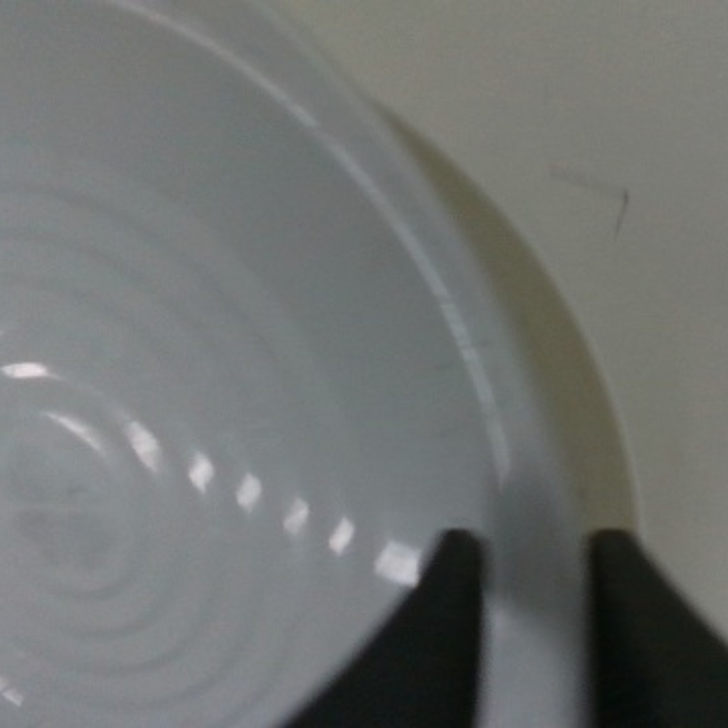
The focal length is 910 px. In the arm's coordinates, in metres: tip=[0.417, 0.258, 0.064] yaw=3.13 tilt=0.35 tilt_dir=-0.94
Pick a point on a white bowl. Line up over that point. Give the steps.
White bowl: pixel (419, 344)
Spot straight below the gripper: (566, 532)
Error right in the picture ~ -0.020 m
Error up in the picture ~ 0.033 m
Picture right, in the arm's axes = (cos(yaw), sin(yaw)) = (cos(3.13), sin(3.13)) = (-1.000, 0.012)
Picture up, in the arm's axes = (-sin(yaw), cos(yaw)) = (-0.012, -1.000)
Move = error right * picture right + error up * picture up = -0.020 * (-1.000, 0.012) + 0.033 * (-0.012, -1.000) = (0.020, -0.033) m
New position = tip + move = (0.417, 0.258) + (0.020, -0.033) = (0.437, 0.225) m
Distance to move = sqrt(0.020**2 + (-0.033)**2) = 0.039 m
Lined up to begin with (within 0.02 m)? 0.039 >= 0.02, so no
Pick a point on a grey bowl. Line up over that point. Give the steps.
Grey bowl: pixel (98, 405)
Spot straight below the gripper: (566, 532)
Error right in the picture ~ -0.076 m
Error up in the picture ~ 0.021 m
Picture right, in the arm's axes = (cos(yaw), sin(yaw)) = (cos(3.13), sin(3.13)) = (-1.000, 0.012)
Picture up, in the arm's axes = (-sin(yaw), cos(yaw)) = (-0.012, -1.000)
Move = error right * picture right + error up * picture up = -0.076 * (-1.000, 0.012) + 0.021 * (-0.012, -1.000) = (0.076, -0.022) m
New position = tip + move = (0.417, 0.258) + (0.076, -0.022) = (0.493, 0.236) m
Distance to move = sqrt(0.076**2 + (-0.022)**2) = 0.079 m
Lined up to begin with (within 0.02 m)? 0.079 >= 0.02, so no
